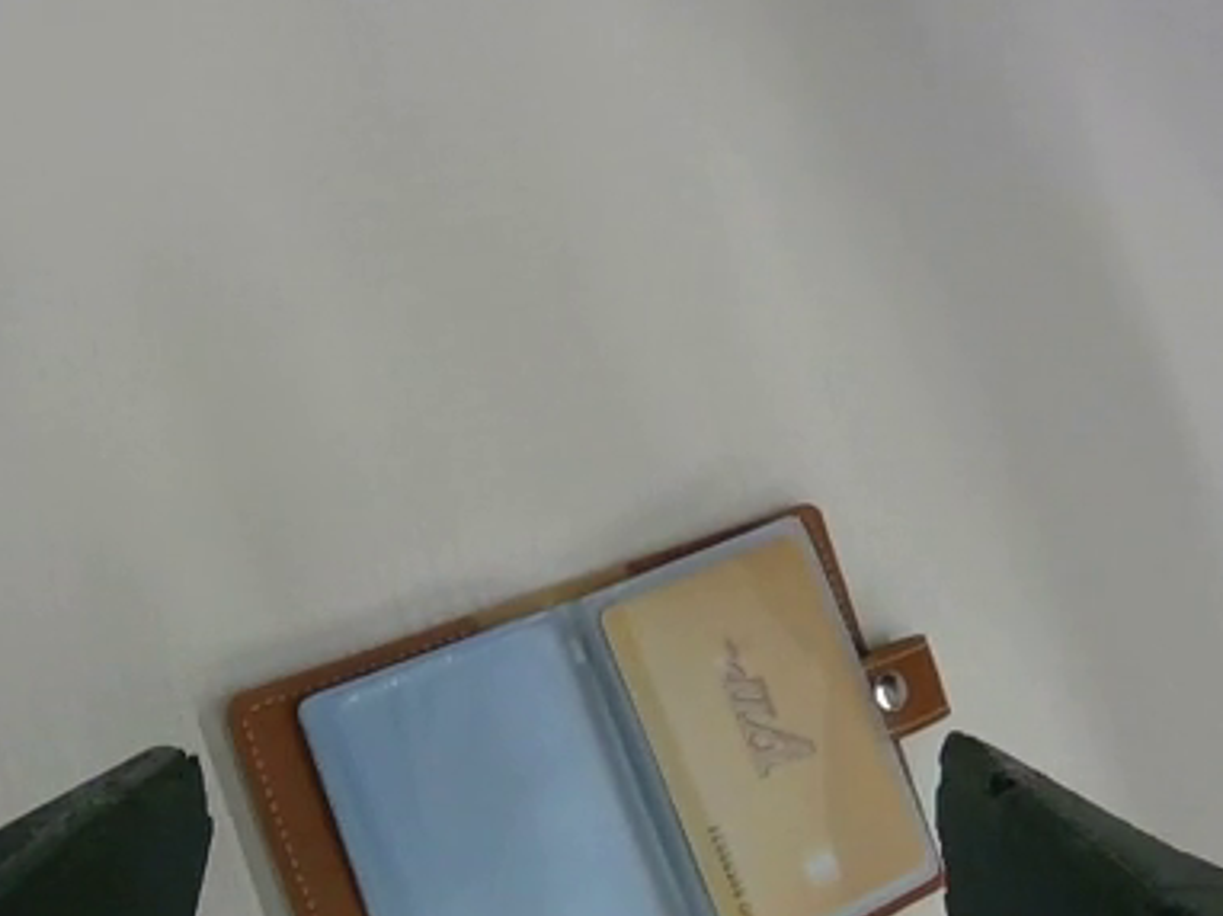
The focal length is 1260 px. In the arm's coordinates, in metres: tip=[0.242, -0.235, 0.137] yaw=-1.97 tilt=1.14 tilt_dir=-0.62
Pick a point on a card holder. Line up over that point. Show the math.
Card holder: pixel (590, 837)
Going straight down, the gripper lands at: (321, 824)
Error right in the image: about 0.059 m
Error up in the image: about -0.001 m
Image right, in the arm's axes = (cos(yaw), sin(yaw)) = (cos(-1.97), sin(-1.97)) = (-0.389, -0.921)
Image up, in the arm's axes = (-sin(yaw), cos(yaw)) = (0.921, -0.389)
Move = error right * image right + error up * image up = 0.059 * (-0.389, -0.921) + (-0.001) * (0.921, -0.389) = (-0.024, -0.054) m
Goal = tip + move = (0.242, -0.235) + (-0.024, -0.054) = (0.218, -0.289) m
Distance to move = sqrt((-0.024)^2 + (-0.054)^2) = 0.059 m
Lined up already (within 0.02 m)? 0.059 >= 0.02, so no
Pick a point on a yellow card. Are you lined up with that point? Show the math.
Yellow card: pixel (760, 741)
Going straight down, the gripper lands at: (321, 824)
Error right in the image: about 0.100 m
Error up in the image: about 0.022 m
Image right, in the arm's axes = (cos(yaw), sin(yaw)) = (cos(-1.97), sin(-1.97)) = (-0.389, -0.921)
Image up, in the arm's axes = (-sin(yaw), cos(yaw)) = (0.921, -0.389)
Move = error right * image right + error up * image up = 0.100 * (-0.389, -0.921) + 0.022 * (0.921, -0.389) = (-0.019, -0.101) m
Goal = tip + move = (0.242, -0.235) + (-0.019, -0.101) = (0.223, -0.336) m
Distance to move = sqrt((-0.019)^2 + (-0.101)^2) = 0.103 m
Lined up (within 0.02 m)? 0.103 >= 0.02, so no
